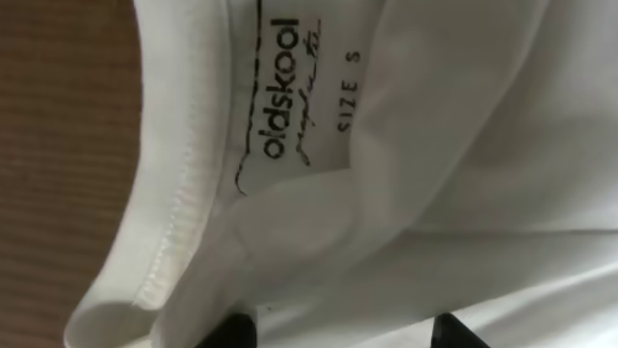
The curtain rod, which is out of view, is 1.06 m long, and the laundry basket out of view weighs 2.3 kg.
For point (71, 310) and the neck label at (289, 92), whose distance to the camera is larger? Point (71, 310)
From this vantage point, how far off is the ribbed collar at (172, 154)? 10.5 cm
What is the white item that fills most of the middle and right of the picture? A white T-shirt
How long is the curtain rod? 1.06 m
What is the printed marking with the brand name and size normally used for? It tells people the brand and size of the item.
I want to know how far the ribbed collar at (172, 154) is from point (66, 133). 2.9 cm
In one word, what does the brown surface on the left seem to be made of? Wood
